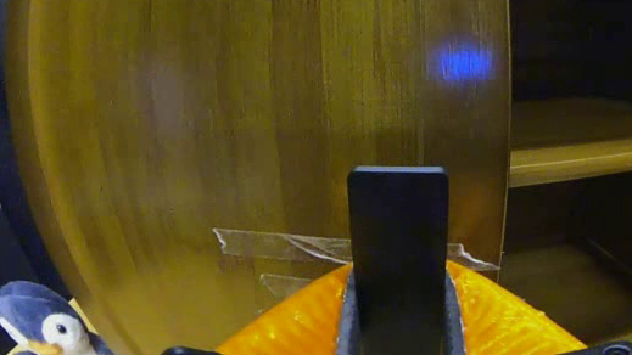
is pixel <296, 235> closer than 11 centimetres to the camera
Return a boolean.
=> False
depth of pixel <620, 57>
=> About 33.6 centimetres
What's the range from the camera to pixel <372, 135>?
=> About 15.4 centimetres
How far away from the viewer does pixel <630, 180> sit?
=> About 36.7 centimetres
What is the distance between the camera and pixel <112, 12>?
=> About 16.2 centimetres
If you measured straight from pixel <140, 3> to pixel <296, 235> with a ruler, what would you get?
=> About 14.3 centimetres
